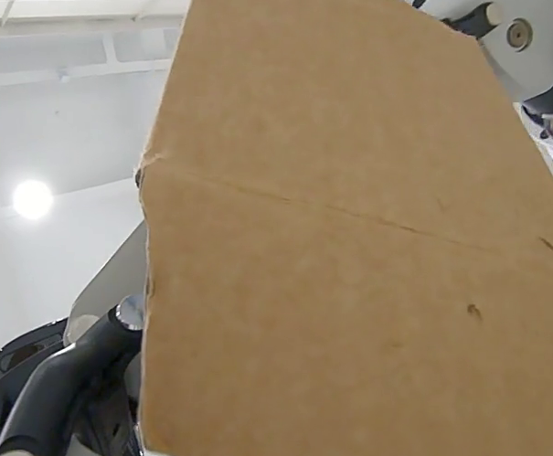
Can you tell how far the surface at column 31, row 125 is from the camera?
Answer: ~2.68 m
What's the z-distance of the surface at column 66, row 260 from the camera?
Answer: ~2.85 m
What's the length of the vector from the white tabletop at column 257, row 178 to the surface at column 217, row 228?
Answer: I don't see any white tabletop in this image.
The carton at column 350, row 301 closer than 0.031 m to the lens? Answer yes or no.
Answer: no
